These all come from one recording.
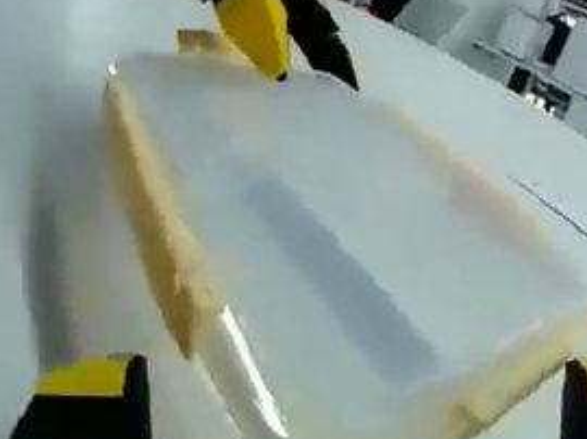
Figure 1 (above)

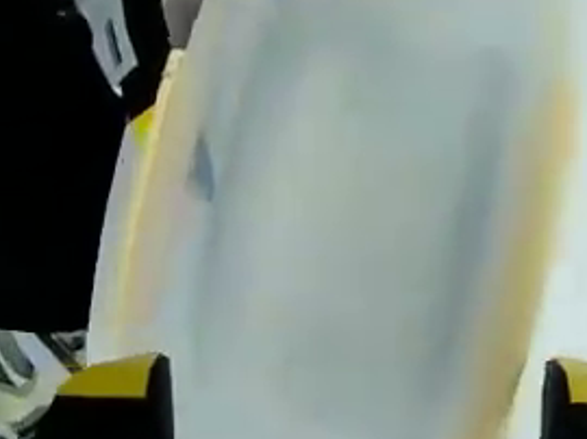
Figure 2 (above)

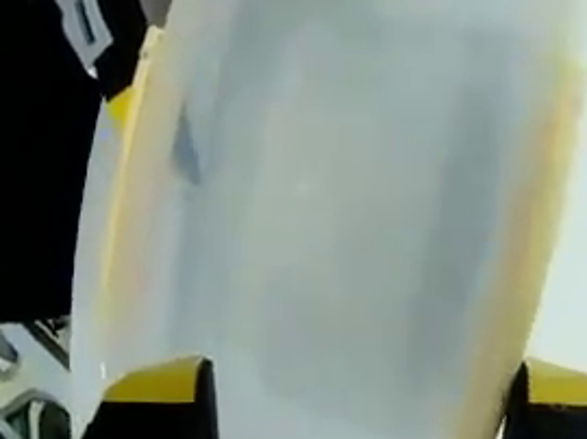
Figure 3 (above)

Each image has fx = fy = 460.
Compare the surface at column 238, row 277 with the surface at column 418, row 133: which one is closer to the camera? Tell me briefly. Should be the surface at column 418, row 133.
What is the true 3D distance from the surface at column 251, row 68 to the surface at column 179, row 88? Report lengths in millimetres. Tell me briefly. ~70mm
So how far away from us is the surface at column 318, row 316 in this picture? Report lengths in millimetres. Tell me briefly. The depth is 213mm.
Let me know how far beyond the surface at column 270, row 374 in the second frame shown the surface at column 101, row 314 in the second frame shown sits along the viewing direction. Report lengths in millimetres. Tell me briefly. I'd say 87mm.
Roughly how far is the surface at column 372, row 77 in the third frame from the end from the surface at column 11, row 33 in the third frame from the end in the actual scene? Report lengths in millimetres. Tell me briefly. They're about 508mm apart.
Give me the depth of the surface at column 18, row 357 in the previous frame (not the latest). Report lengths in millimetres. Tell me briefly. Maybe 1187mm.
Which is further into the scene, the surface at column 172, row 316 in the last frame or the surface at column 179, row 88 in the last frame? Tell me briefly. The surface at column 172, row 316 in the last frame is further.
